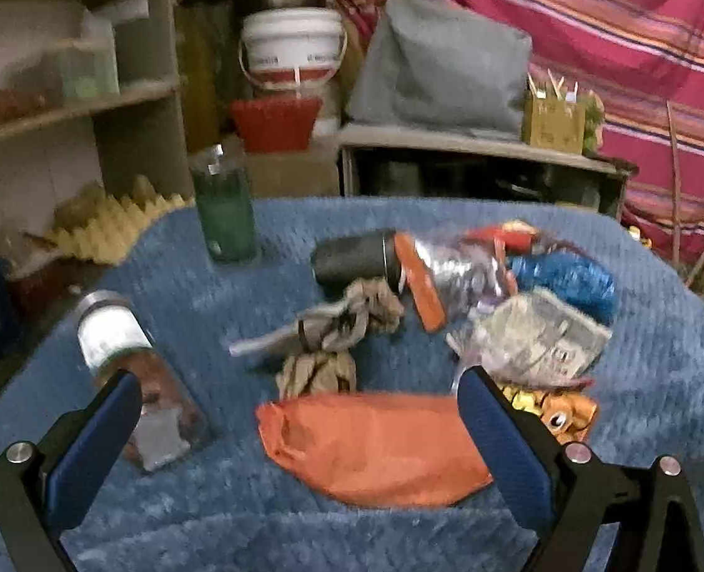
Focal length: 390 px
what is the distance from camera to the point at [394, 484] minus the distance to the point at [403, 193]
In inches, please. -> -31.5 inches.
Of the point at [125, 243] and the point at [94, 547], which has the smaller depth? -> The point at [94, 547].
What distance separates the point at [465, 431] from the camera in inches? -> 7.8 inches.
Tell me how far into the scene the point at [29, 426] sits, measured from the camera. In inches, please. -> 7.5 inches.
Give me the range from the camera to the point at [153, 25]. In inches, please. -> 23.9 inches.
